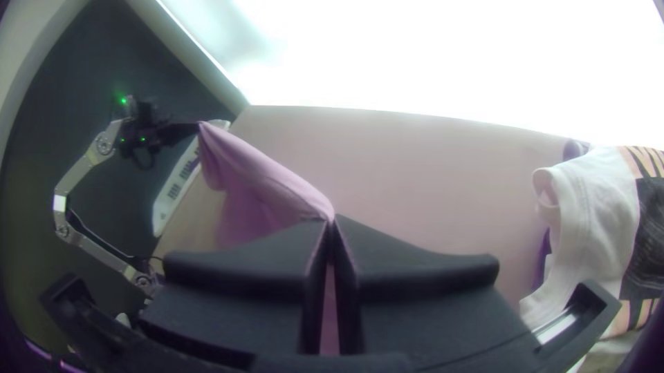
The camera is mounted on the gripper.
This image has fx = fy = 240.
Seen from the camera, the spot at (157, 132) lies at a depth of 37.9 centimetres.
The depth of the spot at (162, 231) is 70.7 centimetres.
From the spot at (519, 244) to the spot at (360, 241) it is 27.8 centimetres.
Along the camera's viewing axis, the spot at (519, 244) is 20.8 centimetres out.
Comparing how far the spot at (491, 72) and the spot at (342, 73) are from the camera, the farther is the spot at (342, 73).
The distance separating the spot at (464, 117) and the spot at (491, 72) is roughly 13.1 centimetres.
